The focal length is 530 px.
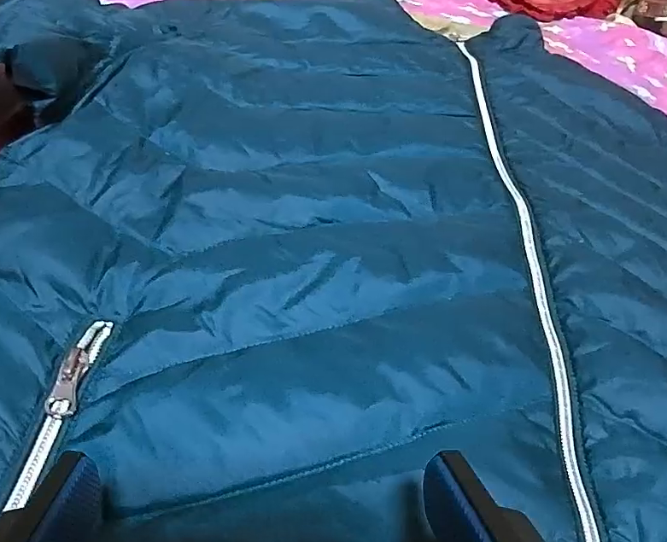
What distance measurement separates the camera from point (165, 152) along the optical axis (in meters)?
0.24

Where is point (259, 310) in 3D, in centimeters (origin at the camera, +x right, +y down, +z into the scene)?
(-2.5, 1.3, 17.9)

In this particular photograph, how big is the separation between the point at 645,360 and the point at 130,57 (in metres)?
0.30

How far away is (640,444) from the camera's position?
0.544ft

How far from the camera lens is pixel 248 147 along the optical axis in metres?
0.25

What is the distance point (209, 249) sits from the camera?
0.647 feet

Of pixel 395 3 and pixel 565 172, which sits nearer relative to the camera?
pixel 565 172

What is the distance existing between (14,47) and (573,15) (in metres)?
0.96

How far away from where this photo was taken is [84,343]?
0.16 metres

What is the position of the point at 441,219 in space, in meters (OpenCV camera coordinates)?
(0.050, -0.024, 0.238)

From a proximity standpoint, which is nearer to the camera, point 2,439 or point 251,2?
point 2,439

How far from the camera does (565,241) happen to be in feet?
0.82

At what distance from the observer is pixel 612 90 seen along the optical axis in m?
0.43

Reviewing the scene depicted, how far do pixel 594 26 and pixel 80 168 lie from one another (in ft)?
3.06

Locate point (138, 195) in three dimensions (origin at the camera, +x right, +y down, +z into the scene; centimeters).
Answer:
(-8.2, -3.3, 21.1)

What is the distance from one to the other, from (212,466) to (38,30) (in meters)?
0.23

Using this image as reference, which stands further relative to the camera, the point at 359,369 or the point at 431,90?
the point at 431,90

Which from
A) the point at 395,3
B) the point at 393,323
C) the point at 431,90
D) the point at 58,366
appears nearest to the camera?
the point at 58,366

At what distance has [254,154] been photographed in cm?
24.8

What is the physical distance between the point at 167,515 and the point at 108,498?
0.058ft

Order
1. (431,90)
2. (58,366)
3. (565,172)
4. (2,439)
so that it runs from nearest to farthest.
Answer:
1. (2,439)
2. (58,366)
3. (565,172)
4. (431,90)

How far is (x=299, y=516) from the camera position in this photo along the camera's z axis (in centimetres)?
12.7

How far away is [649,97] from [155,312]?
667mm
